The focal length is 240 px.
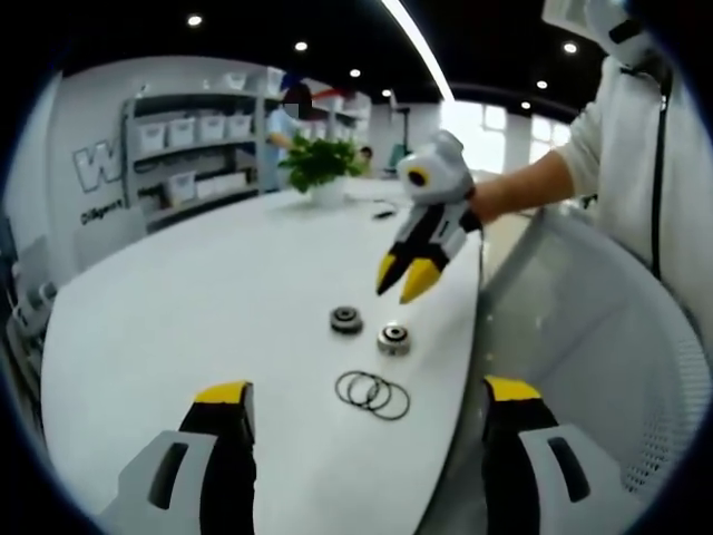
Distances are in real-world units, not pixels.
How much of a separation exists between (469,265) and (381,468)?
16.95 inches

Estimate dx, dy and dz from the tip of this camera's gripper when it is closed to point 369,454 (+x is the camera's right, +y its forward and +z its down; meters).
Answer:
(0.002, 0.041, 0.094)

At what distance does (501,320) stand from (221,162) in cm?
309.1

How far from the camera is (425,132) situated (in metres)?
4.487

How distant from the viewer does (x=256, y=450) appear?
14.8 cm

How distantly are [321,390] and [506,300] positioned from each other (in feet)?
0.948

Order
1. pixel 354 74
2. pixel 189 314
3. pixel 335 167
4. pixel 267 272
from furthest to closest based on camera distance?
1. pixel 354 74
2. pixel 335 167
3. pixel 267 272
4. pixel 189 314

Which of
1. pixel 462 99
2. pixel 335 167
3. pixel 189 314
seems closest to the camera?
pixel 189 314

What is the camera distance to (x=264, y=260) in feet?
1.583

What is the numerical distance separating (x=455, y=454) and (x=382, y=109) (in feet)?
19.332

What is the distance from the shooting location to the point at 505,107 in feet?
11.264

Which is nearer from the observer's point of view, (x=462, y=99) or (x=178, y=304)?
(x=178, y=304)

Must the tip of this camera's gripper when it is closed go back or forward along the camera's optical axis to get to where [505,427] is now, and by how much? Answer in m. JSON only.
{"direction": "back", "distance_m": 0.055}

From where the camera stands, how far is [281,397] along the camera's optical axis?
0.204 m

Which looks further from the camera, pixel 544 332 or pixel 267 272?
pixel 267 272

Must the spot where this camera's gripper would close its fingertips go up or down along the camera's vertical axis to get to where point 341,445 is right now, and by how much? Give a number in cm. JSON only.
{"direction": "down", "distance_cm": 9.0}

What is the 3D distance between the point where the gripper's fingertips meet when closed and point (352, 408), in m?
0.110

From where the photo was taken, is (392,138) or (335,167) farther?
(392,138)

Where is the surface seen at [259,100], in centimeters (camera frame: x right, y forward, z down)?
(-109.8, 184.4, -182.5)

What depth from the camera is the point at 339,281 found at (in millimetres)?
409

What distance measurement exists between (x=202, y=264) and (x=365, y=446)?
0.507m

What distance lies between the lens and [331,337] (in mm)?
288

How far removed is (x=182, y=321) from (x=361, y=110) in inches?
188.00

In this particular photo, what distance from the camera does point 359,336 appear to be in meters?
0.291

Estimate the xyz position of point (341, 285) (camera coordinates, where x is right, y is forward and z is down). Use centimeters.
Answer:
(-3.5, 39.8, 2.2)

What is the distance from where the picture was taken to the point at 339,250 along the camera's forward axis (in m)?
0.530

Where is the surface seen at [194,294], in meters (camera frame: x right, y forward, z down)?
(-0.308, 0.354, 0.040)
